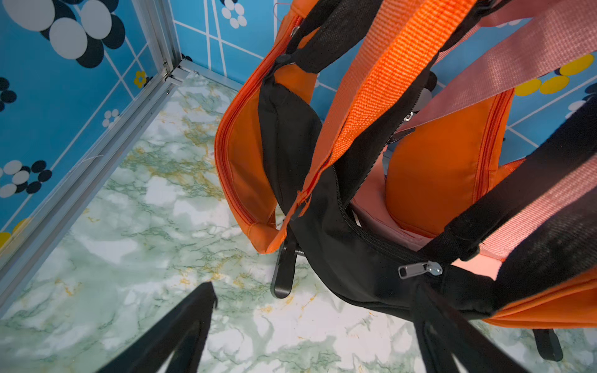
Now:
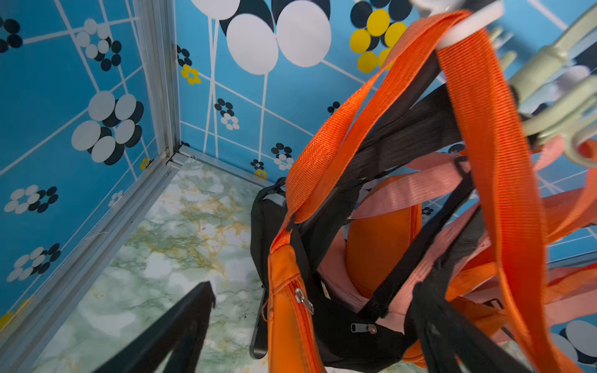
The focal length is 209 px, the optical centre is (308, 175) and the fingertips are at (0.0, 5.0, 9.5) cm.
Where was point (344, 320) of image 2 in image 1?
[390, 261]
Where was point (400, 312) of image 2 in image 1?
[493, 254]
